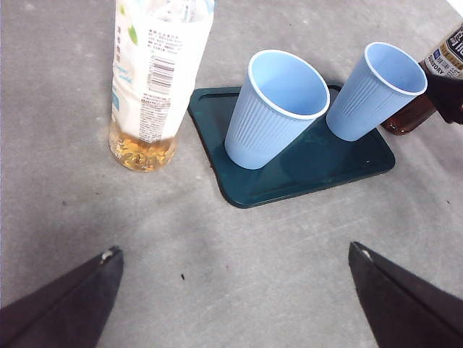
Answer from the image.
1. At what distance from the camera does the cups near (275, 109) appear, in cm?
28.2 cm
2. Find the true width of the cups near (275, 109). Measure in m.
0.075 m
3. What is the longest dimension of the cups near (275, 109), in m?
0.121 m
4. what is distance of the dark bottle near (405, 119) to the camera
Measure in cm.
48.9 cm
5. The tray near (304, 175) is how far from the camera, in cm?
39.7 cm
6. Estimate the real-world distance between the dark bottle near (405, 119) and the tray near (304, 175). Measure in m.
0.208 m
